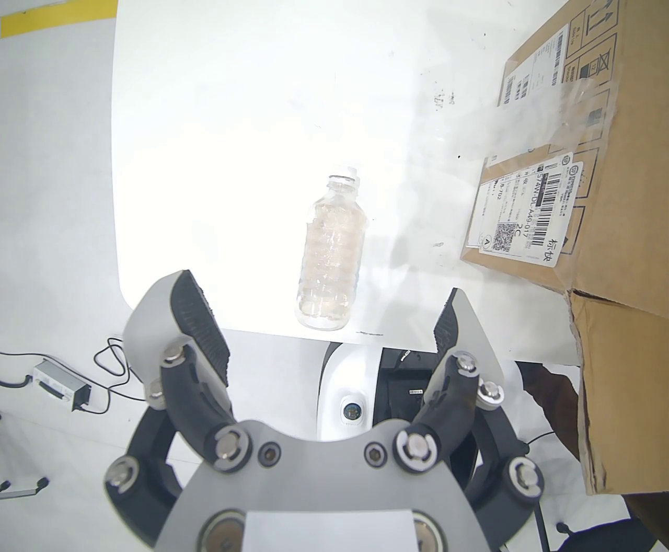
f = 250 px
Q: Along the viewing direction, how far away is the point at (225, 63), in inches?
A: 11.0in
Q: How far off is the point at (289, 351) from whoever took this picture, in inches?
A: 41.0in
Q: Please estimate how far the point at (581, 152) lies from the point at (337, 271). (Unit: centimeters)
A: 21.6cm
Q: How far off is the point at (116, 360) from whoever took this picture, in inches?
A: 42.5in
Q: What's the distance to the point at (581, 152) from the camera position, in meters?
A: 0.152m
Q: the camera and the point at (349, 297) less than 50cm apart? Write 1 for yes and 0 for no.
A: 1
